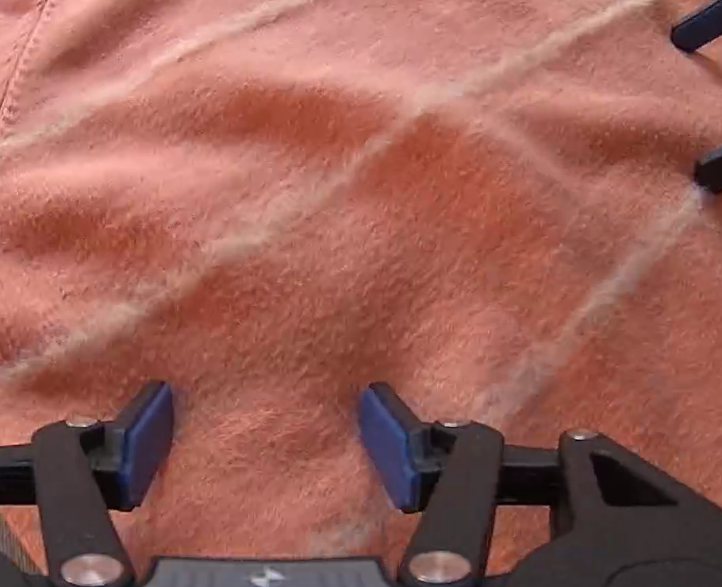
**What's the distance from my viewpoint to the salmon-orange knit sweater at x=312, y=158? A rough figure will do. Use a full sentence.**
The camera sees the salmon-orange knit sweater at x=312, y=158 at a depth of 8in.

**What's the distance from my viewpoint to the spot at pixel x=551, y=387? A rough figure will do. Use a full sentence.**
The camera sees the spot at pixel x=551, y=387 at a depth of 7in.

**What's the distance from my viewpoint to the spot at pixel x=303, y=128? A rough figure will do. Use a full sentence.**
The camera sees the spot at pixel x=303, y=128 at a depth of 8in.

**What's the distance from my viewpoint to the spot at pixel x=684, y=222? A rough figure will do. Use a full sentence.**
The camera sees the spot at pixel x=684, y=222 at a depth of 8in.

